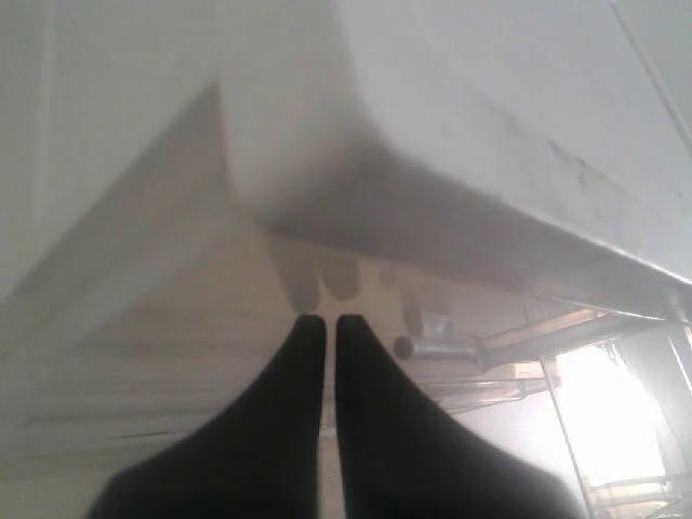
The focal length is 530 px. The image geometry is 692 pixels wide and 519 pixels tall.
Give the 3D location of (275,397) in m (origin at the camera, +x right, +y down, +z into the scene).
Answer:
(-0.010, 0.024, 0.080)

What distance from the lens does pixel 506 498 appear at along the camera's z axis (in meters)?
0.052

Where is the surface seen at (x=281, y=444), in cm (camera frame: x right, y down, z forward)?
(-0.8, 2.6, 6.5)

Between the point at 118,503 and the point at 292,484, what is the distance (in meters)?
0.017

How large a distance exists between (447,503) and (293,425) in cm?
2.7

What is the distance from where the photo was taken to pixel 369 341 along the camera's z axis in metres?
0.100

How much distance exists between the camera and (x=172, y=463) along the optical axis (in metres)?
0.060

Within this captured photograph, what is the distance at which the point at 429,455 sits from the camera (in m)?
0.063

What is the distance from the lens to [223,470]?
0.057 meters

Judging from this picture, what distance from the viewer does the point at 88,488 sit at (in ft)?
0.817

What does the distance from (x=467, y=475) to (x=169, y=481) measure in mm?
31

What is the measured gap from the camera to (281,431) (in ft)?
0.227

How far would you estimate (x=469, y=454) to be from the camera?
0.064 meters

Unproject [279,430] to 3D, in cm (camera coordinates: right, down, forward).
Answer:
(-0.8, 2.5, 6.9)

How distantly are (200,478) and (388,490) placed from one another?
1.9 centimetres

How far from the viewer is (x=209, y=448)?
0.210 feet
